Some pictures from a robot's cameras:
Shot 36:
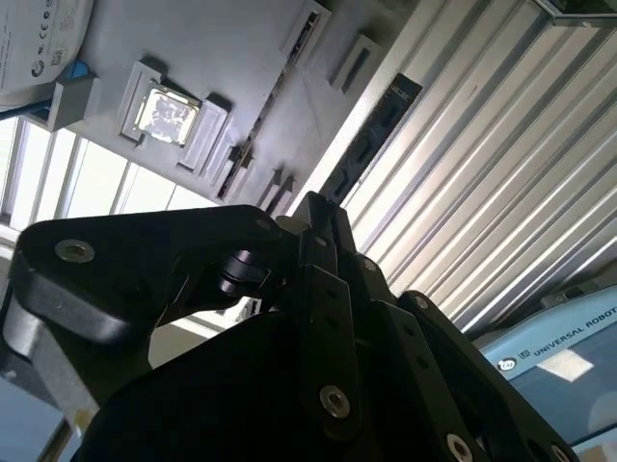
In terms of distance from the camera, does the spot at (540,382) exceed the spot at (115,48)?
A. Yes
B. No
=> A
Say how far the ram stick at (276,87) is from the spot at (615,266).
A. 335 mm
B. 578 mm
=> A
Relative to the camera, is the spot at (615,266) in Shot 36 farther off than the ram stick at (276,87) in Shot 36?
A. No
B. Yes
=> B
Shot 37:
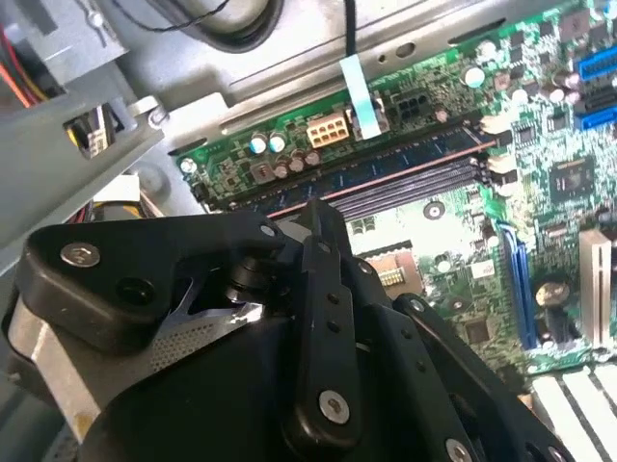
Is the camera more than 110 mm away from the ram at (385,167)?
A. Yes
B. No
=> A
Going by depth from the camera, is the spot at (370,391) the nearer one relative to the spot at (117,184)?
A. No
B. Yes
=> B
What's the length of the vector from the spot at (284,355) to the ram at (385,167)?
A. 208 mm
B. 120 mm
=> B
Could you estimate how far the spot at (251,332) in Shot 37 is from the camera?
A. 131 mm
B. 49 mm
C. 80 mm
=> C
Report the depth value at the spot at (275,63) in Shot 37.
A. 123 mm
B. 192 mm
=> B
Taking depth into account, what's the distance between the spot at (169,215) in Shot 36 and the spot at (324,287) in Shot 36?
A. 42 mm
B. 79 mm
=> A
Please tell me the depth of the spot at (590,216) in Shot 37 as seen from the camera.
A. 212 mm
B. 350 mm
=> A
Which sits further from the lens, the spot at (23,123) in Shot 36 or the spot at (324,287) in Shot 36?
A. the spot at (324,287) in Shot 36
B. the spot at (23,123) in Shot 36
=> B
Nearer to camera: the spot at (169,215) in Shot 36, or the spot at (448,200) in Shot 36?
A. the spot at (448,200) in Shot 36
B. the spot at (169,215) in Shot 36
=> B
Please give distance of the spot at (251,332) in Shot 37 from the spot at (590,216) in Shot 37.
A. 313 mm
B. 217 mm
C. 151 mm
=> B
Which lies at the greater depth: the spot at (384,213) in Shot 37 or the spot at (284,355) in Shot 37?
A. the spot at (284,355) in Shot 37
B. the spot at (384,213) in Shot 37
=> B
